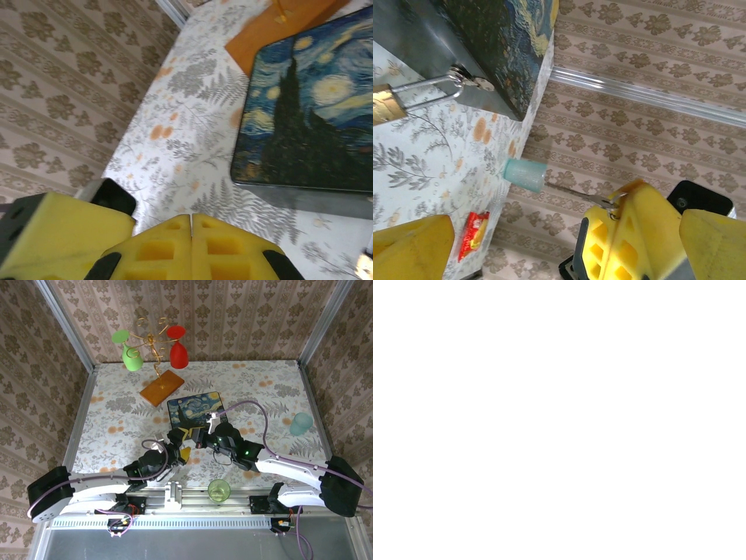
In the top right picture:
Could you work out the full three-part move from my fingertips to the red packet at (473, 233)?
16.7 centimetres left, 26.9 centimetres down, 23.4 centimetres forward
depth from camera for the padlock at (383, 104)
approx. 15.7 centimetres
How far away does the hasp at (469, 79) sit from the point where this was shot?
approx. 17.3 centimetres
Sideways, where's the hasp at (469, 79) compared to the fingertips?
7.3 centimetres left
For alignment with the padlock at (383, 104), would you move the gripper left or right?
left
In this camera frame, is the padlock at (383, 104) above or below where the gripper is pointing, i.e. should it move up or down?
up
To center the gripper's aim on the hasp at (469, 79), which vertical direction in the camera picture?
up
